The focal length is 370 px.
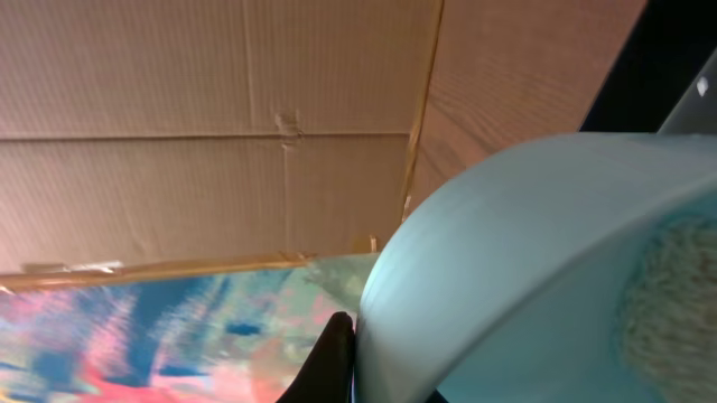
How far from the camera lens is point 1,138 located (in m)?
0.385

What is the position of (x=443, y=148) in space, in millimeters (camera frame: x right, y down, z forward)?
(96, -63, 427)

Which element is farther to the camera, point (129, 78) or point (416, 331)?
point (129, 78)

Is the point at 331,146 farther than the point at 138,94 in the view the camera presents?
Yes

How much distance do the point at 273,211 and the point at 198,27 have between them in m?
0.244

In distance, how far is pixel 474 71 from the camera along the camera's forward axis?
0.354m

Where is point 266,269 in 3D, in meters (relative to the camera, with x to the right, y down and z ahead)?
(-0.149, 0.105, 0.568)

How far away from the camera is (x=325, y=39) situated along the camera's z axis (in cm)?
41.1

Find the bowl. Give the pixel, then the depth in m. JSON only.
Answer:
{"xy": [527, 258], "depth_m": 0.056}

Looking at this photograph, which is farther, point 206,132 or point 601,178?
point 206,132

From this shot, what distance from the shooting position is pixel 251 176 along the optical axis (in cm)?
48.1

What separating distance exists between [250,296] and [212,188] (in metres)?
0.213

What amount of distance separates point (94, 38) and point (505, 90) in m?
0.398

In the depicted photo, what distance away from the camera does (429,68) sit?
1.466 ft

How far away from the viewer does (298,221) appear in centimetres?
53.4

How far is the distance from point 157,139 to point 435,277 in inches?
17.53

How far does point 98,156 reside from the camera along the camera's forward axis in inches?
16.46

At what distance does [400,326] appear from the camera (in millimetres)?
69
